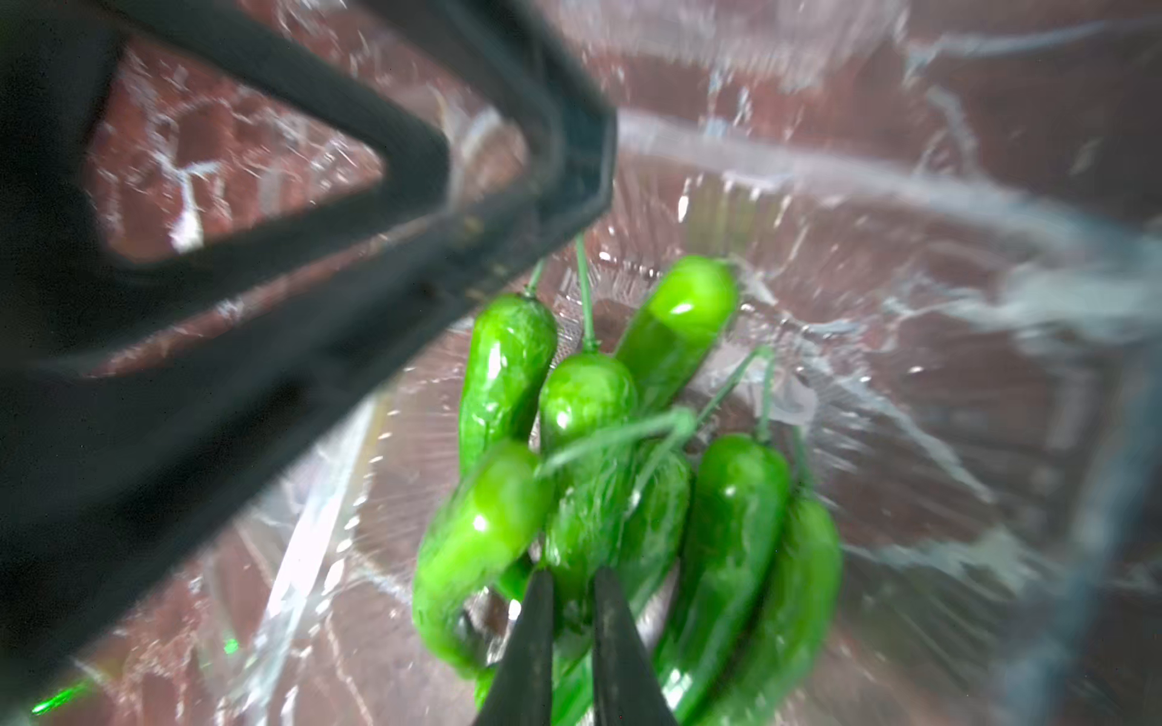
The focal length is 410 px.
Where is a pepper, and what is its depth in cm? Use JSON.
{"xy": [675, 304], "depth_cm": 11.3}
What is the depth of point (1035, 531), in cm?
10.2
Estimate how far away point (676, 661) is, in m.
0.10
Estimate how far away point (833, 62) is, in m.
0.13
